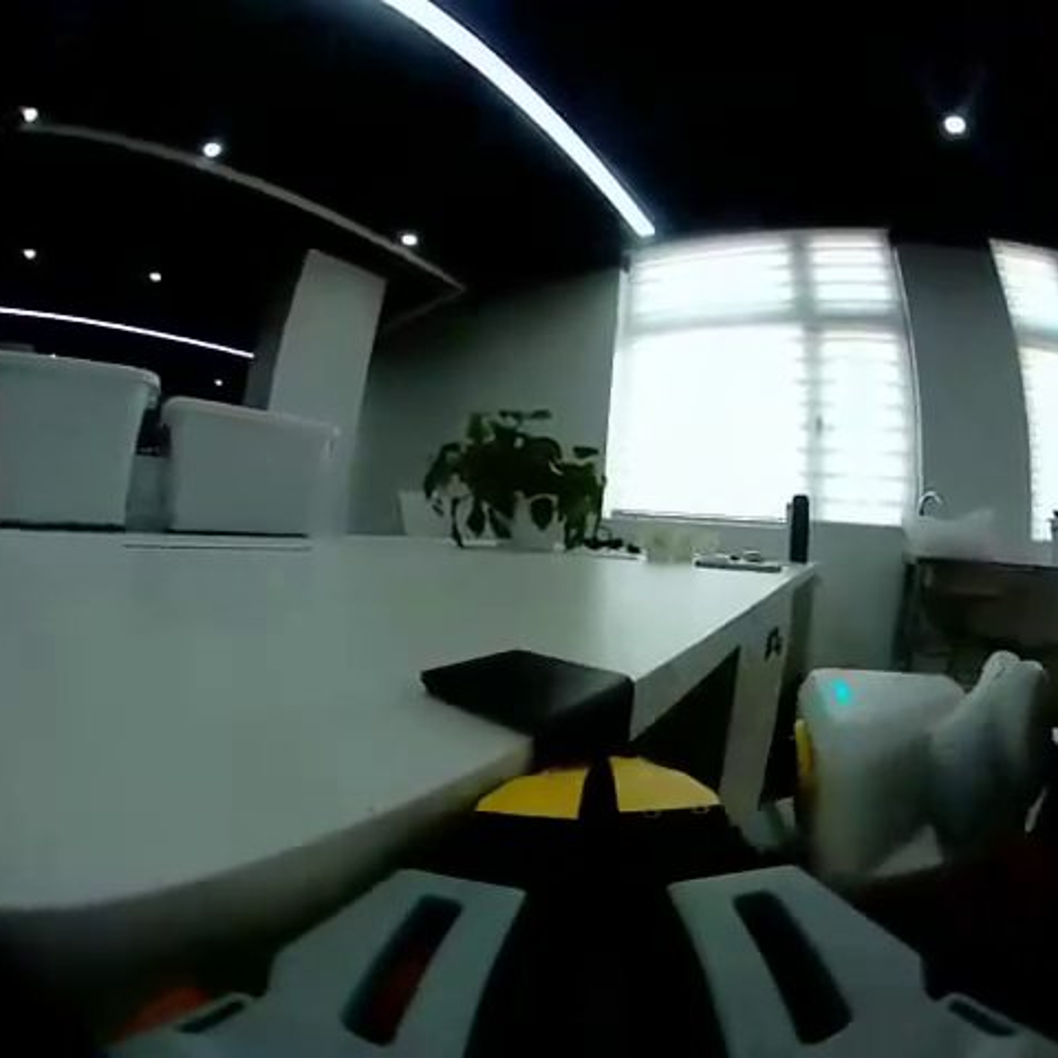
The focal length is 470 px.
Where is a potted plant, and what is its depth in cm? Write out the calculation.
Position in the image: (512, 479)
Opposite edges: (424, 479), (602, 479)
Apparent size = 602 − 424 = 178 px
Physical size ≈ 40.3 cm
Distance = focal length × physical size ÷ apparent size = 470 × 40.3 ÷ 178 = 106.4 cm
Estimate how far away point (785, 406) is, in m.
2.242
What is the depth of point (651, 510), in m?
2.585
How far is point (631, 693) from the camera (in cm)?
14.3
